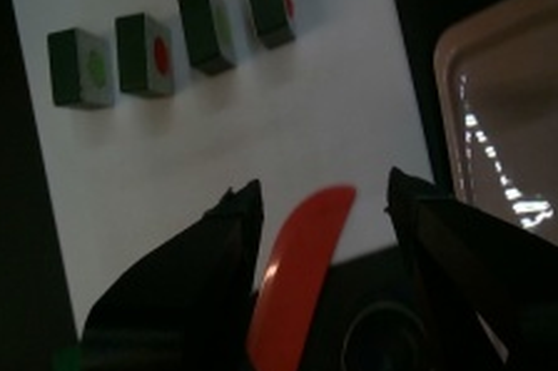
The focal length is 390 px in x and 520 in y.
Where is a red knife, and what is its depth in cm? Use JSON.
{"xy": [305, 245], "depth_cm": 26.5}
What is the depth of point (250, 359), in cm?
27.2
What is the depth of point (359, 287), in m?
0.264
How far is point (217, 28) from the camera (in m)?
0.247
